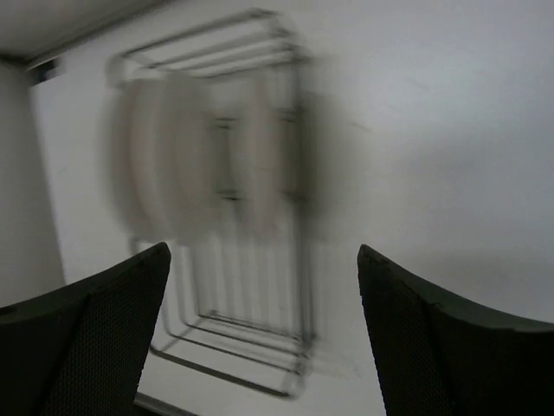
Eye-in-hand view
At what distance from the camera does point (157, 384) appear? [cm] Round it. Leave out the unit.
68
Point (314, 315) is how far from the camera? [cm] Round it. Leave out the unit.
47
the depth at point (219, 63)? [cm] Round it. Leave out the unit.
47
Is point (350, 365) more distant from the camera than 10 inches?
Yes
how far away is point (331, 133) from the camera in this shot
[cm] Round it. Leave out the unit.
41
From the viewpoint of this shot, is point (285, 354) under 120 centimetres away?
Yes
